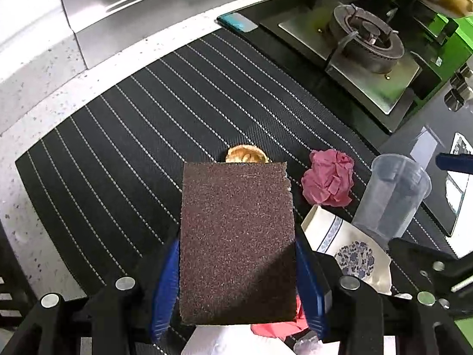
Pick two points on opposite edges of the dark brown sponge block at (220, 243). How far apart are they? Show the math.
Physical span ≈ 4.6 cm
Endpoints: (180, 243), (293, 243)
Apparent span = 293 − 180 = 113 px
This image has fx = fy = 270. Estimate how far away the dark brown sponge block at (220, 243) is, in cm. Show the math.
Depth = focal length × physical span ÷ apparent span = 270 × 4.6 ÷ 113 = 11.0 cm
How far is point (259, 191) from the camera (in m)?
0.111
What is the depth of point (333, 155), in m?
0.212
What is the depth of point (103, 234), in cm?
19.3
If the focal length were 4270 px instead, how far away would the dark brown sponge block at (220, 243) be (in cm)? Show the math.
Depth = focal length × physical span ÷ apparent span = 4270 × 4.6 ÷ 113 = 173.8 cm
